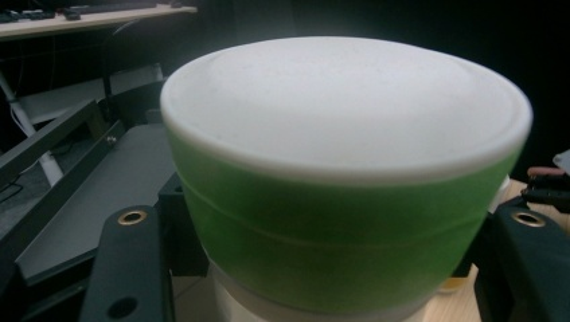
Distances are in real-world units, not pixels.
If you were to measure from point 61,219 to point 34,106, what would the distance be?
1913 millimetres

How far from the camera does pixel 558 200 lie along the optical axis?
24.3cm

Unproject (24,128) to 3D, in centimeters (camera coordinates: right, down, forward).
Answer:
(-141.8, -17.8, 158.2)

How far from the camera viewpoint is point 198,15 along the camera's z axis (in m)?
1.905

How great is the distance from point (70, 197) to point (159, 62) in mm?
2133

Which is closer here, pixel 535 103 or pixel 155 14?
pixel 535 103

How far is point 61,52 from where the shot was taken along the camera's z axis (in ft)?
6.335

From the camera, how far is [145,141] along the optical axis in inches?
10.37

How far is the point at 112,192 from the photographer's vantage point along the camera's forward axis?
204 mm

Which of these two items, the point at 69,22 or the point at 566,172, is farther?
the point at 69,22

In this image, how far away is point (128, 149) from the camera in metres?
0.250

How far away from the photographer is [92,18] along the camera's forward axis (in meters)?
1.658

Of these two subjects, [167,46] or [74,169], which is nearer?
[74,169]

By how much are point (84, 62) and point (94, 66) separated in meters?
0.066

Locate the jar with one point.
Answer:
[343, 175]

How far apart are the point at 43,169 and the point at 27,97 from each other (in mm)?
404

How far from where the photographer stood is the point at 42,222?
17.8 centimetres

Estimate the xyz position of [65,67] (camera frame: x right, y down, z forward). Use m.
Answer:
(-1.490, -0.635, 1.967)
